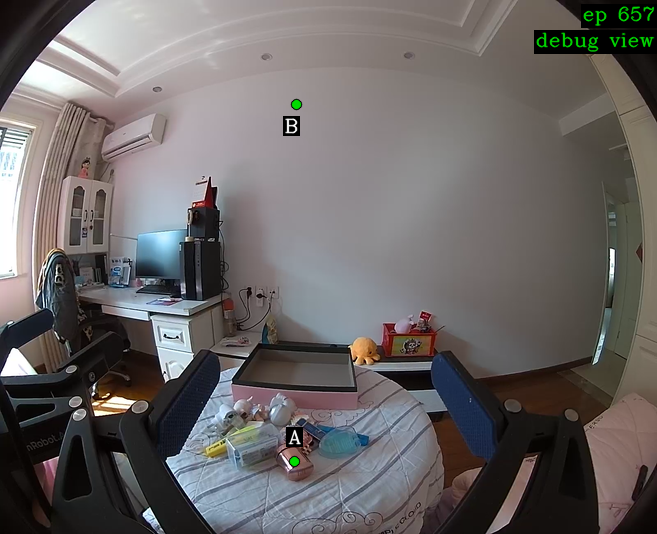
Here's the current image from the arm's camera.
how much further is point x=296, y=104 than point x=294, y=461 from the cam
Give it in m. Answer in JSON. {"answer_m": 1.29}
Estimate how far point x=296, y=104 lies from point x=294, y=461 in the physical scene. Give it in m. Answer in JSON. {"answer_m": 2.08}
